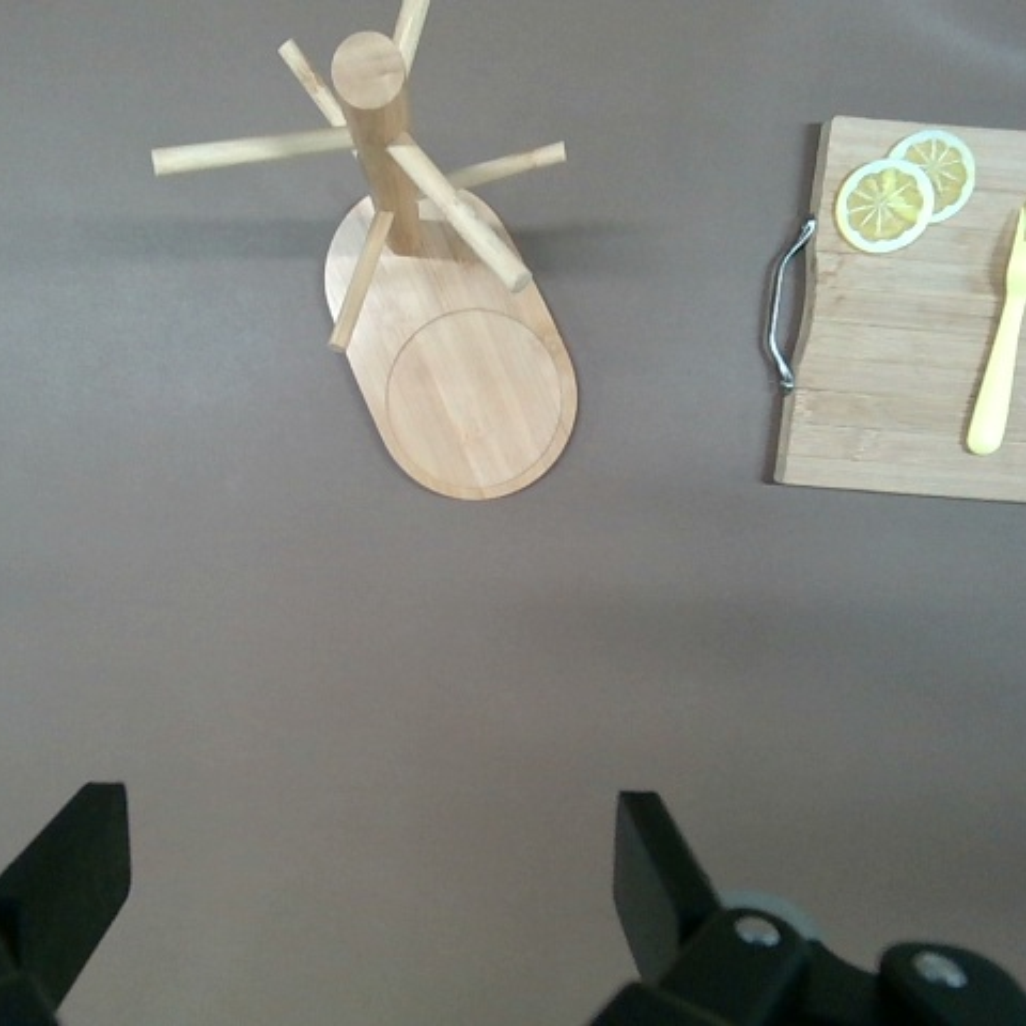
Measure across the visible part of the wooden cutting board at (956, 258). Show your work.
True span ≈ 23.8 cm
Opposite edges: (938, 495), (966, 127)
Span in the image = √((966 - 938)² + (495 - 127)²) = 369 px
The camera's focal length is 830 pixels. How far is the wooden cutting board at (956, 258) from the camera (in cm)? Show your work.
Depth = focal length · true span / span in the image = 830 · 23.8 / 369 = 53.5 cm
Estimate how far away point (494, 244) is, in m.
0.293
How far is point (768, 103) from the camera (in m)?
0.541
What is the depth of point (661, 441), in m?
0.573
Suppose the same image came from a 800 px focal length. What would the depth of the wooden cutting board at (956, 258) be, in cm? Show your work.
Depth = focal length · true span / span in the image = 800 · 23.8 / 369 = 51.6 cm
